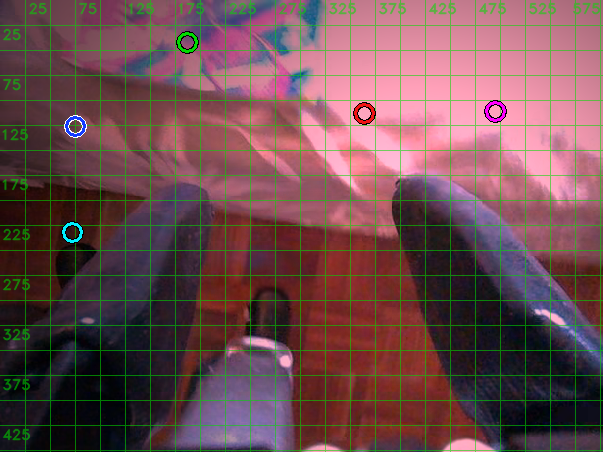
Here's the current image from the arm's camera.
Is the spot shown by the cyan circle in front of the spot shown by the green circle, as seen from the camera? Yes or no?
No
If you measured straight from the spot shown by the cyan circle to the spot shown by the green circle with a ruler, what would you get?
57.4 cm
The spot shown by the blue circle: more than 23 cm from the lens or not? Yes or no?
Yes
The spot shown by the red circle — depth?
27.0 cm
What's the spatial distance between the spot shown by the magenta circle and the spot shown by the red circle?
9.3 cm
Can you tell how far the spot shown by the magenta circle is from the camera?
26.6 cm
